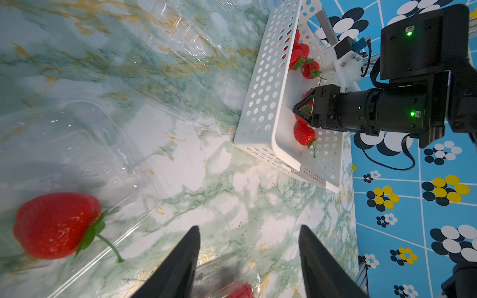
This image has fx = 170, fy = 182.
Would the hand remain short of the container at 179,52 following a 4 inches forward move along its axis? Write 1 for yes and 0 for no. 1
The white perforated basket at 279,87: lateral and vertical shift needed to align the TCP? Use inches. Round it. 2 to the right, 2 up
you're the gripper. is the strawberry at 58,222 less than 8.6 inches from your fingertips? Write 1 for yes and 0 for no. 1
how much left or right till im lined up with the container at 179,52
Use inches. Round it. 3 to the left
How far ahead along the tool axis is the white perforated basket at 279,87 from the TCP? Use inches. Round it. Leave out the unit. 6
